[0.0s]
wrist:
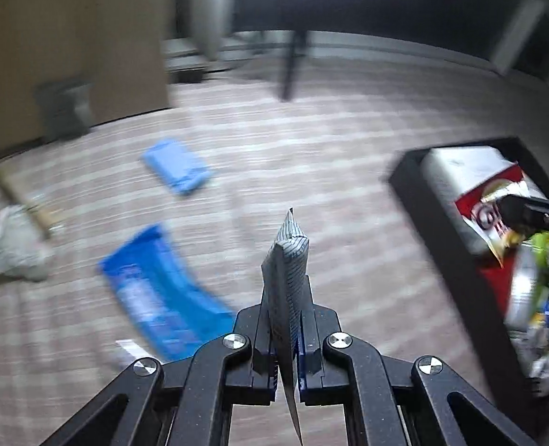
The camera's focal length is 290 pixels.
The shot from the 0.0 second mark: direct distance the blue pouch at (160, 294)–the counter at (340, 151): 0.244 m
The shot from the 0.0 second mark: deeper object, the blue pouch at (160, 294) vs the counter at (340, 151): The counter
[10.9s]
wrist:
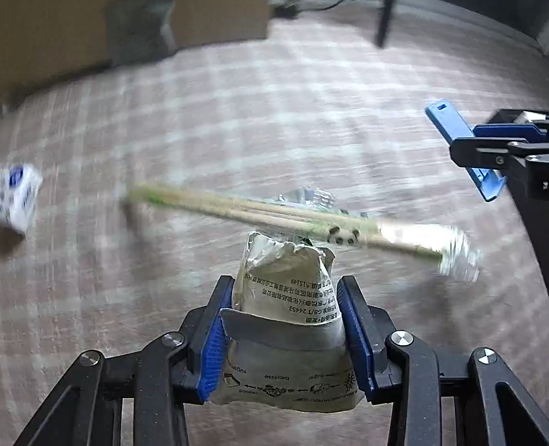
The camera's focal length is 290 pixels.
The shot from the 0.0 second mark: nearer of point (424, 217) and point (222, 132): Point (424, 217)
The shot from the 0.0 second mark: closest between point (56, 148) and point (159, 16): Point (159, 16)
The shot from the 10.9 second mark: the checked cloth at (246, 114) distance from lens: 0.238 m
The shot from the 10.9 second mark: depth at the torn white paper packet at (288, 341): 0.089 m
